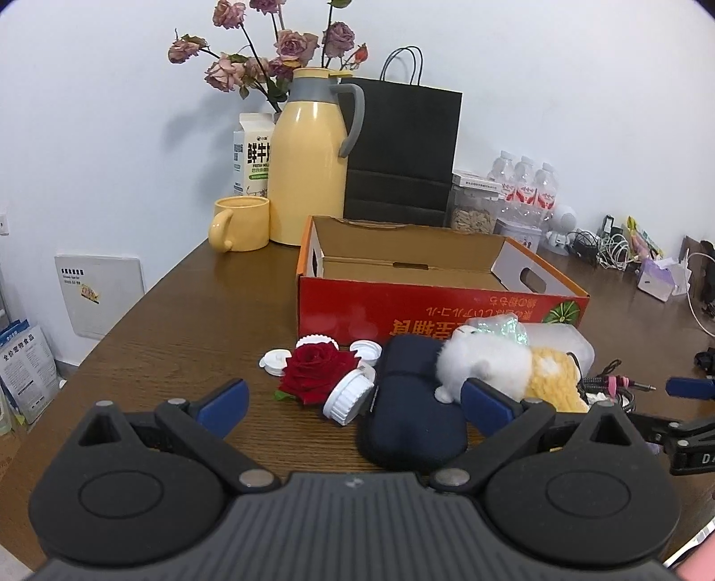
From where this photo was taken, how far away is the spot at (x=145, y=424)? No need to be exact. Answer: 0.08 metres
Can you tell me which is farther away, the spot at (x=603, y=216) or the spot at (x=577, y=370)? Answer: the spot at (x=603, y=216)
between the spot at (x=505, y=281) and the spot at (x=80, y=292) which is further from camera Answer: the spot at (x=80, y=292)
